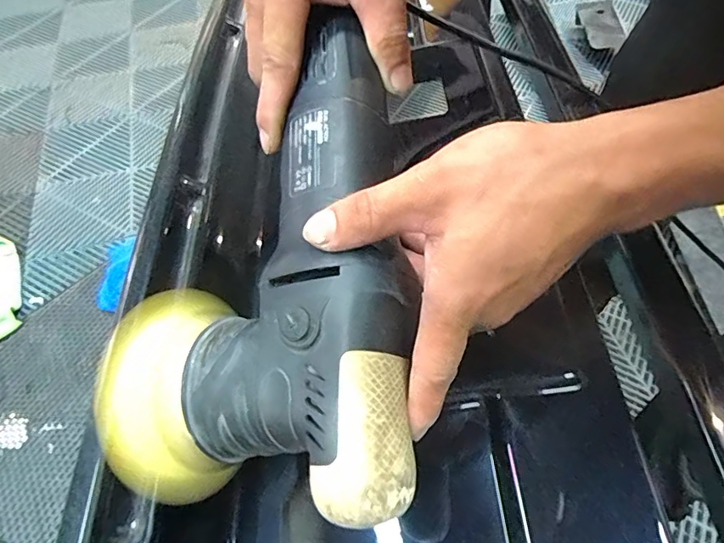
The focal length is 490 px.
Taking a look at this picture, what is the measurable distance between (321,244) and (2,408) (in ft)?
2.607

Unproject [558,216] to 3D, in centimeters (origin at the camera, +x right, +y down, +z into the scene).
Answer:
(7.8, -2.2, 19.5)

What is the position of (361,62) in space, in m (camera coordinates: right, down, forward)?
(0.000, -0.116, 0.272)

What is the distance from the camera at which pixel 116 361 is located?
10.23 inches

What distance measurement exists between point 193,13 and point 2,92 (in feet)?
1.796

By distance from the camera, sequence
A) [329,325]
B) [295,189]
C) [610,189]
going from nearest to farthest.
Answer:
[610,189], [329,325], [295,189]

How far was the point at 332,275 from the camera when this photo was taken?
223 millimetres

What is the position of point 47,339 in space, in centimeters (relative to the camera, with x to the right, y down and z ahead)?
(-52.3, 11.4, 82.9)

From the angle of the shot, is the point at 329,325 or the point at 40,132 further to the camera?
the point at 40,132

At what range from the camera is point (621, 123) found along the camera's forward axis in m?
0.191

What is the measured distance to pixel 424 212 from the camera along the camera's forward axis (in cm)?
20.6

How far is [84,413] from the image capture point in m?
0.763

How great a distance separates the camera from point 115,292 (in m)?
0.844

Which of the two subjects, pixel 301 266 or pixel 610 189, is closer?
pixel 610 189

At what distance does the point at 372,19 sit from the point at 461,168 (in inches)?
4.79

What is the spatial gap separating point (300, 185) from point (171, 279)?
0.481 feet

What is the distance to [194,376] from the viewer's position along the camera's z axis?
24.3 centimetres

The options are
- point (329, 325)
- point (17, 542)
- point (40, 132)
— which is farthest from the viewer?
point (40, 132)

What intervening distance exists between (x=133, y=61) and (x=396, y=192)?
132.8cm

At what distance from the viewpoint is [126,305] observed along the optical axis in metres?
0.326

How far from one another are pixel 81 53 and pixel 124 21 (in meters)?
0.174

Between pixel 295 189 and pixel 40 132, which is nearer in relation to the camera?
pixel 295 189

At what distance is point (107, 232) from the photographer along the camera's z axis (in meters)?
0.963
